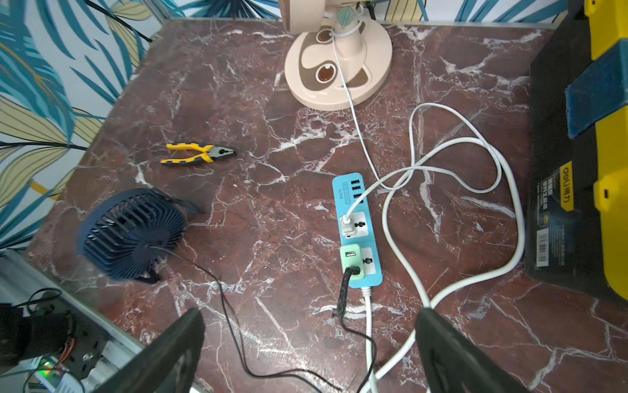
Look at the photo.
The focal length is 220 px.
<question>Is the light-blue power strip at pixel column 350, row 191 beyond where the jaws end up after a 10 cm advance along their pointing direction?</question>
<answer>Yes</answer>
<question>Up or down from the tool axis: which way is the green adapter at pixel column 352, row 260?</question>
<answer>Down</answer>
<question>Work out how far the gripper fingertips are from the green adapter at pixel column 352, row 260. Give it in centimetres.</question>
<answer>18.7 cm</answer>
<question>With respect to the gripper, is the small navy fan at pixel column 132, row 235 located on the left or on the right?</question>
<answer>Left</answer>
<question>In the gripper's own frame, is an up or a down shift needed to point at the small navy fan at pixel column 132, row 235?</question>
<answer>Down</answer>
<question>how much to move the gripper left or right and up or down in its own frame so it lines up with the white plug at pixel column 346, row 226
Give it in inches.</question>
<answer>Right: 2.1 in / down: 3.8 in</answer>
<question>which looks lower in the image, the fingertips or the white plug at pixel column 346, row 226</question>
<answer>The fingertips</answer>
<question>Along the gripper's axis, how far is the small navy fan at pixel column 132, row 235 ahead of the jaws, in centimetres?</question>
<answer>19.5 cm</answer>
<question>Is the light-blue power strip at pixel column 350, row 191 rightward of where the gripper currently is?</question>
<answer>Yes</answer>
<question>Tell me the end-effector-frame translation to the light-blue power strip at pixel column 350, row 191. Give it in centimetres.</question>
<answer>Right: 6.3 cm / down: 6.4 cm / forward: 25.1 cm</answer>
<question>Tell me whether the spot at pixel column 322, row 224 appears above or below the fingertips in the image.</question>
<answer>Above</answer>
